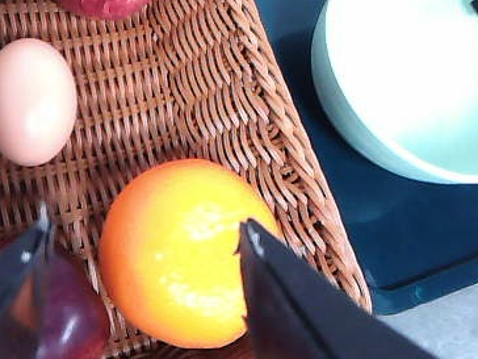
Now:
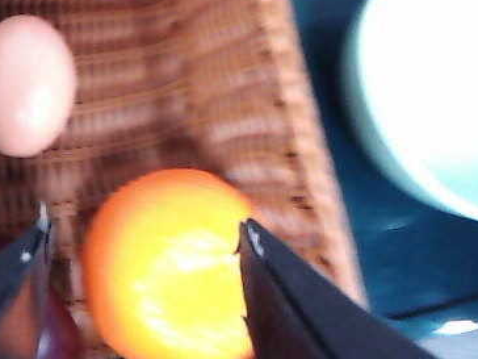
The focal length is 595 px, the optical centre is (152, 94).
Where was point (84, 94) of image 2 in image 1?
[84, 109]
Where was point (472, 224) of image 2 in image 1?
[447, 198]
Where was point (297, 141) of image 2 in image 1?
[283, 123]
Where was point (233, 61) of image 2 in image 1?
[215, 63]
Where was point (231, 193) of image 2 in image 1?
[230, 175]
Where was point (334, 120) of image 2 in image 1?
[311, 115]
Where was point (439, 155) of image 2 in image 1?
[408, 138]
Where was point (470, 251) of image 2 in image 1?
[450, 223]
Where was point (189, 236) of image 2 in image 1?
[199, 210]
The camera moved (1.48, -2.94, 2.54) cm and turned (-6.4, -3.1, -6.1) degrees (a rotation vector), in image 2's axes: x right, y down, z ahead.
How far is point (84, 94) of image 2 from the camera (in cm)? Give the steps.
Same point in image 1: (84, 109)
Lens distortion: small
With the camera's turn undone = (84, 109) rotated by (6.4, 3.1, 6.1) degrees = (119, 37)
Disparity in y = 37 - 94 = -57 px
Pixels from centre = 37 - 94 = -57 px
Depth = (focal length * move down - pixels from centre * move ahead) / disparity = (595 * (-2.94) - (-57) * 2.54) / (-57) = (-1749.3 - (-144.78)) / (-57) = -1604.52 / (-57) = 28.1 cm
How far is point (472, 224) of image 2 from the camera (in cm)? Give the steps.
Same point in image 1: (447, 198)
Lens distortion: small
With the camera's turn undone = (447, 198) rotated by (6.4, 3.1, 6.1) degrees = (473, 165)
Disparity in y = 165 - 224 = -59 px
Pixels from centre = 165 - 94 = 71 px
Depth = (focal length * move down - pixels from centre * move ahead) / disparity = (595 * (-2.94) - 71 * 2.54) / (-59) = (-1749.3 - 180.34) / (-59) = -1929.64 / (-59) = 32.7 cm
